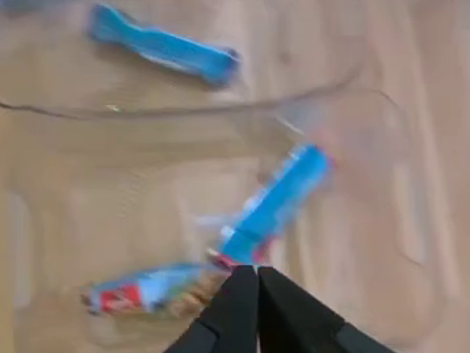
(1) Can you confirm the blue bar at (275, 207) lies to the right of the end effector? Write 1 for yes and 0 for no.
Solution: 1
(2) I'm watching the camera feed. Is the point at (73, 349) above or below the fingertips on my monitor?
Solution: below
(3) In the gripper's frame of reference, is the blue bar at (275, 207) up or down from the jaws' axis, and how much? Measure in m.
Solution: 0.06m down
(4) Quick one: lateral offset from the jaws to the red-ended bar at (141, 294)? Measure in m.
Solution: 0.06m left
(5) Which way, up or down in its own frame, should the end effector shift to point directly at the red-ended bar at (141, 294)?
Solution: down
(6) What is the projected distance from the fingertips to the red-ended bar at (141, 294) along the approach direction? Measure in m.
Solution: 0.18m
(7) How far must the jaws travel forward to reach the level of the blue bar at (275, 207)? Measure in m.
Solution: 0.23m
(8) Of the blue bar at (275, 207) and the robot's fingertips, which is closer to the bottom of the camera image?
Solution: the robot's fingertips
